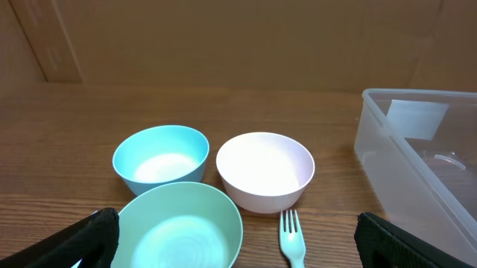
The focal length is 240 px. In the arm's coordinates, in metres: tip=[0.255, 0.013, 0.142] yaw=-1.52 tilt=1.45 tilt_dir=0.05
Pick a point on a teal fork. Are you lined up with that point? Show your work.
Teal fork: at (292, 241)
Going straight down, the gripper lands: below the picture
Error right in the picture ≈ 0.058 m
Error up in the picture ≈ 0.085 m
Picture right, in the arm's axes = (cos(yaw), sin(yaw)) = (cos(-1.52), sin(-1.52)) = (0.051, -0.999)
Picture up, in the arm's axes = (-sin(yaw), cos(yaw)) = (0.999, 0.051)
Move = error right × picture right + error up × picture up = 0.058 × (0.051, -0.999) + 0.085 × (0.999, 0.051) = (0.088, -0.054) m
Target = tip + move = (0.255, 0.013) + (0.088, -0.054) = (0.343, -0.041) m
Length of the move = √(0.088² + (-0.054)²) = 0.103 m
Lined up (within 0.02 m)? 0.103 ≥ 0.02, so no
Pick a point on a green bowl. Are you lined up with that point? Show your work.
Green bowl: at (181, 228)
Going straight down, the gripper lands: below the picture
Error right in the picture ≈ -0.059 m
Error up in the picture ≈ 0.102 m
Picture right, in the arm's axes = (cos(yaw), sin(yaw)) = (cos(-1.52), sin(-1.52)) = (0.051, -0.999)
Picture up, in the arm's axes = (-sin(yaw), cos(yaw)) = (0.999, 0.051)
Move = error right × picture right + error up × picture up = -0.059 × (0.051, -0.999) + 0.102 × (0.999, 0.051) = (0.099, 0.064) m
Target = tip + move = (0.255, 0.013) + (0.099, 0.064) = (0.354, 0.077) m
Length of the move = √(0.099² + 0.064²) = 0.118 m
Lined up (within 0.02 m)? 0.118 ≥ 0.02, so no
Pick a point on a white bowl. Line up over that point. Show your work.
White bowl: at (265, 163)
Going straight down, the gripper lands: below the picture
Error right in the picture ≈ 0.040 m
Error up in the picture ≈ 0.205 m
Picture right, in the arm's axes = (cos(yaw), sin(yaw)) = (cos(-1.52), sin(-1.52)) = (0.051, -0.999)
Picture up, in the arm's axes = (-sin(yaw), cos(yaw)) = (0.999, 0.051)
Move = error right × picture right + error up × picture up = 0.040 × (0.051, -0.999) + 0.205 × (0.999, 0.051) = (0.207, -0.030) m
Target = tip + move = (0.255, 0.013) + (0.207, -0.030) = (0.462, -0.017) m
Length of the move = √(0.207² + (-0.030)²) = 0.209 m
Lined up to begin with (within 0.02 m)? 0.209 ≥ 0.02, so no
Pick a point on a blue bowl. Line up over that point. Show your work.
Blue bowl: at (159, 157)
Going straight down, the gripper lands: below the picture
Error right in the picture ≈ -0.115 m
Error up in the picture ≈ 0.221 m
Picture right, in the arm's axes = (cos(yaw), sin(yaw)) = (cos(-1.52), sin(-1.52)) = (0.051, -0.999)
Picture up, in the arm's axes = (-sin(yaw), cos(yaw)) = (0.999, 0.051)
Move = error right × picture right + error up × picture up = -0.115 × (0.051, -0.999) + 0.221 × (0.999, 0.051) = (0.215, 0.126) m
Target = tip + move = (0.255, 0.013) + (0.215, 0.126) = (0.470, 0.139) m
Length of the move = √(0.215² + 0.126²) = 0.249 m
Lined up to begin with (within 0.02 m)? 0.249 ≥ 0.02, so no
